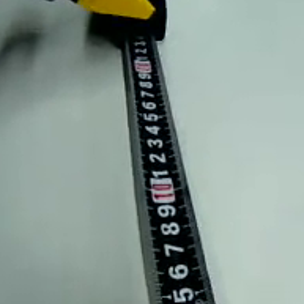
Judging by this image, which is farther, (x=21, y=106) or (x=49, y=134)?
(x=21, y=106)

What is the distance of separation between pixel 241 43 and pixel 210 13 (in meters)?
0.05

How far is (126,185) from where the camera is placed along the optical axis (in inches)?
6.71

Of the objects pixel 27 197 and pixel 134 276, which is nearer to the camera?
pixel 134 276

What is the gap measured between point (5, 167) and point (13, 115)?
0.05 m

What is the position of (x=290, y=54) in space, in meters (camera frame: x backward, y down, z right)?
(-0.221, -0.075, 0.095)

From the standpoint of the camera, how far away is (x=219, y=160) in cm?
17.1

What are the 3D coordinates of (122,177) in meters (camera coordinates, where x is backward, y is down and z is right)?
(-0.174, 0.013, -0.016)

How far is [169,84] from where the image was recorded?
21.4 centimetres

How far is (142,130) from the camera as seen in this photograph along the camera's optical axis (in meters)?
0.18

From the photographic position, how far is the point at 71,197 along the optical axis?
6.77 inches

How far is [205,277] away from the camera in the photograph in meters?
0.12

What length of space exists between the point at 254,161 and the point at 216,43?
0.11 metres

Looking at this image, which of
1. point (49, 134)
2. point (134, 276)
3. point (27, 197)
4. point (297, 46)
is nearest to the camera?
point (134, 276)

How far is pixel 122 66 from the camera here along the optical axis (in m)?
0.23

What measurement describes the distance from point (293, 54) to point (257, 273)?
0.538ft

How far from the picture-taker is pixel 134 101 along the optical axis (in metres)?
0.19

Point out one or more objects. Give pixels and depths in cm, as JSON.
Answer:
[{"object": "blade", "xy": [170, 243], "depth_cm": 13.5}]
